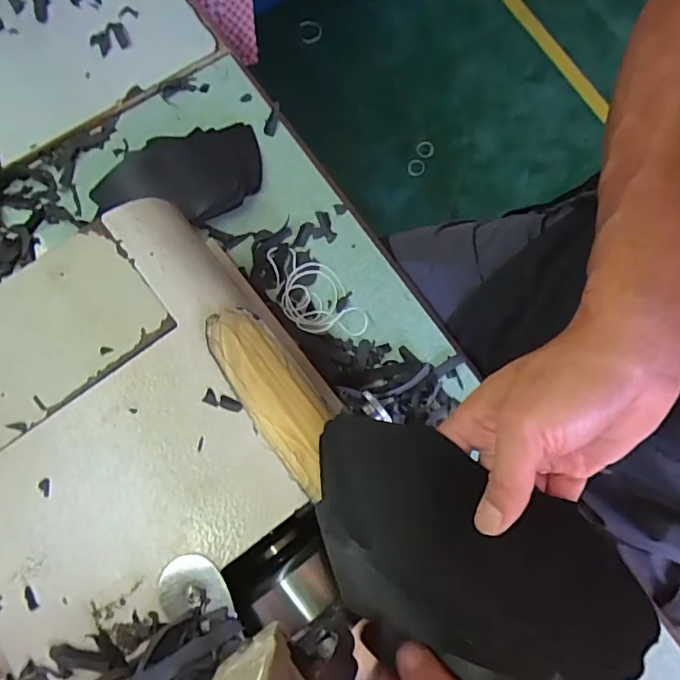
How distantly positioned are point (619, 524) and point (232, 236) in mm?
429

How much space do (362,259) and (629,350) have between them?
0.290 meters

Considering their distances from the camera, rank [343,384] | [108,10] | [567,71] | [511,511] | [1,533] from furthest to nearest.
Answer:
[567,71], [108,10], [343,384], [1,533], [511,511]

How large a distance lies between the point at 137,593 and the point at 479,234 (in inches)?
16.82

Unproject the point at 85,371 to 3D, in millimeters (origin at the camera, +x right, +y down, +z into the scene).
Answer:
(-155, 19, 315)

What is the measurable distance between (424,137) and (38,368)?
1.770m

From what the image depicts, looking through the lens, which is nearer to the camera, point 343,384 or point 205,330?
point 205,330

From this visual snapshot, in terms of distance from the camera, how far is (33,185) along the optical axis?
1.686ft

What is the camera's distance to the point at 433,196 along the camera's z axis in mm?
1491

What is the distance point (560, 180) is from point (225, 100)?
128.2 centimetres

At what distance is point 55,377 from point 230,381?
10.7cm

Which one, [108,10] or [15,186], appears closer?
[15,186]

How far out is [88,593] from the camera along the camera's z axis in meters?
0.288

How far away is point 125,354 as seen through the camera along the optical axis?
31.8 cm

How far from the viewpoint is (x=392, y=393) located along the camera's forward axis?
452mm

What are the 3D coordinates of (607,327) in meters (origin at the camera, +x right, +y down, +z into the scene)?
(0.126, -0.006, 0.244)

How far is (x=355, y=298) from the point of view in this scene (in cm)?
48.2

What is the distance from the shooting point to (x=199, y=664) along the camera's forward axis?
0.268 m

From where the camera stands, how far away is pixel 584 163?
156.6 centimetres

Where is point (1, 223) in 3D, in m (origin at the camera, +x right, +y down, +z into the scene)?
(-0.328, -0.113, 0.503)

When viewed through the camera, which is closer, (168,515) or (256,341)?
(168,515)

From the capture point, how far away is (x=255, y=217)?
0.509 metres

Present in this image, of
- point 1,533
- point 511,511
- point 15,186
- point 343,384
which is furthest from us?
point 15,186
